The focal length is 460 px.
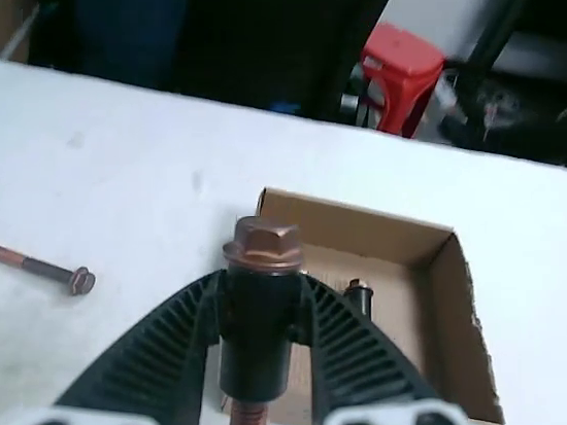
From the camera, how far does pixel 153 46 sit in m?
0.473

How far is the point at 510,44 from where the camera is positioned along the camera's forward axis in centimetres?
165.3

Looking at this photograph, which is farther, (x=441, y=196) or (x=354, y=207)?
(x=441, y=196)

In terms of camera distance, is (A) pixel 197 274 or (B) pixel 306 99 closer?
(A) pixel 197 274

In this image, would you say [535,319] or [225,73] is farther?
[225,73]

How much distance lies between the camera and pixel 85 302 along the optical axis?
0.980 ft

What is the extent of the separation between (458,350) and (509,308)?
0.092 m

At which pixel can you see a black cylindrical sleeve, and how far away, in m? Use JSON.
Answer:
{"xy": [255, 347], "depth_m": 0.124}

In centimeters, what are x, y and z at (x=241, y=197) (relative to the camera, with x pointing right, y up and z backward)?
(-3.5, 1.3, -38.8)

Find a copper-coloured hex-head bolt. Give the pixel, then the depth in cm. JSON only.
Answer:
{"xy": [267, 244], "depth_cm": 12.0}

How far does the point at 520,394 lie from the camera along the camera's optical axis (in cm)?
32.1

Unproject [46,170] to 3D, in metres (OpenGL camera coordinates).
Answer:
(-0.186, 0.033, -0.365)

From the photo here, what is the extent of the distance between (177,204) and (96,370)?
286 millimetres

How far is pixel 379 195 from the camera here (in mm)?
427

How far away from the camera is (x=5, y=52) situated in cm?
121.7

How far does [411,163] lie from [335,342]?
1.292 ft

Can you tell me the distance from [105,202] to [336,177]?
0.659 feet

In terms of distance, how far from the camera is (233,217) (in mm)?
371

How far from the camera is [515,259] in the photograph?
0.409m
